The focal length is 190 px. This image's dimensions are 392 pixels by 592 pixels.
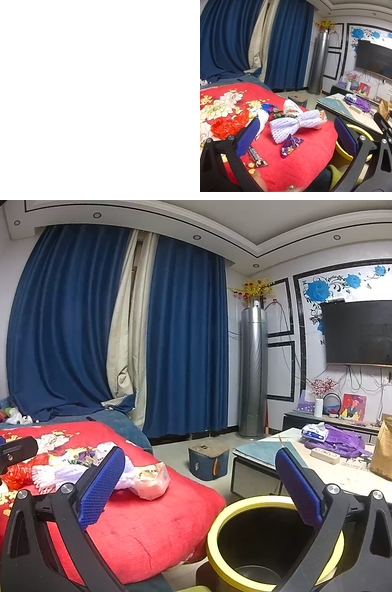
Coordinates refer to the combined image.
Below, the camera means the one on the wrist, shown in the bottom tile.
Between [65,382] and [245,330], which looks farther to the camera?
[245,330]

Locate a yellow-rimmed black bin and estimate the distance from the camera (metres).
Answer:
(274, 541), 0.338 metres

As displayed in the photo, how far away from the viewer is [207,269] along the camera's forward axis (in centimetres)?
213.3

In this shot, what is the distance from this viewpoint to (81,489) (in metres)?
0.068

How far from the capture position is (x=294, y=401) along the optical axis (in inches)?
85.33

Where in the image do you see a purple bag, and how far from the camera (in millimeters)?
(343, 438), 774 millimeters

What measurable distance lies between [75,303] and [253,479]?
209.2cm

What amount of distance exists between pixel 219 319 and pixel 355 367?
178.4 centimetres

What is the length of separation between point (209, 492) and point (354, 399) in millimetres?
2015

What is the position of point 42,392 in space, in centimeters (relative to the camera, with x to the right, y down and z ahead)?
(-137.5, -3.3, 123.0)

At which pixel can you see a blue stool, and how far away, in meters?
(209,461), 1.312 meters

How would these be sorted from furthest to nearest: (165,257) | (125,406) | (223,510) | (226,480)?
(165,257) > (125,406) > (226,480) > (223,510)

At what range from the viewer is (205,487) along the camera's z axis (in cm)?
35.9

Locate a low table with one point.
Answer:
(352, 478)

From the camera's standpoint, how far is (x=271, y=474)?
0.712 meters

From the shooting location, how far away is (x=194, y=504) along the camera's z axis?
278 millimetres

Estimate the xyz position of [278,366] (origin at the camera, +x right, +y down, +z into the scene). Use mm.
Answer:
(1136, -404, 2349)

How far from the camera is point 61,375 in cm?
140.9

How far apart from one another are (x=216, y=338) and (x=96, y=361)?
4.778ft

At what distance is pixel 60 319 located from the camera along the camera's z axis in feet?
4.374

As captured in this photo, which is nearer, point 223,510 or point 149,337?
point 223,510
